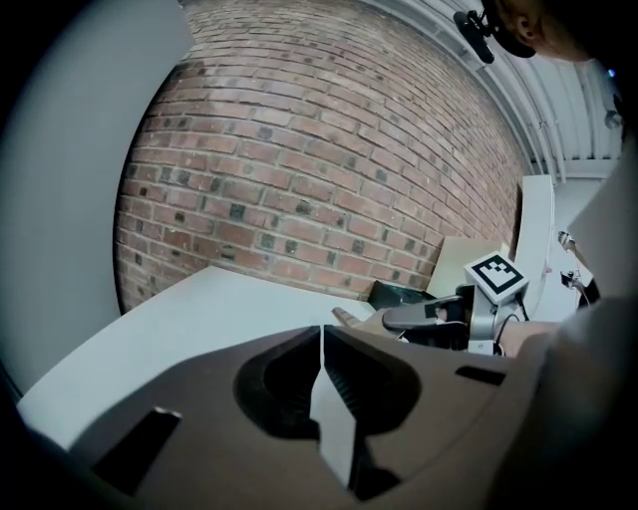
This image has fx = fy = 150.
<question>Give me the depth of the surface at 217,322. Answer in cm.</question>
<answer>Roughly 19.8 cm.</answer>
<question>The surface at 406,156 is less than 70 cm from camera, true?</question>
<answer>Yes.</answer>
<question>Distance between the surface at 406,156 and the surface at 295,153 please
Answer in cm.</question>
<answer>Roughly 37.0 cm.</answer>
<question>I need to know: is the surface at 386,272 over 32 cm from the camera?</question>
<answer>Yes.</answer>
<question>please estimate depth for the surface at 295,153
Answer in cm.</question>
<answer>Roughly 36.7 cm.</answer>
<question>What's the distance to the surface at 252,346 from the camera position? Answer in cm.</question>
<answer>Roughly 6.4 cm.</answer>
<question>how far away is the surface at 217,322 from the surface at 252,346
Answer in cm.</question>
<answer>Roughly 19.6 cm.</answer>
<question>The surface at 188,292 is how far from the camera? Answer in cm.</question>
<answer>Roughly 23.1 cm.</answer>
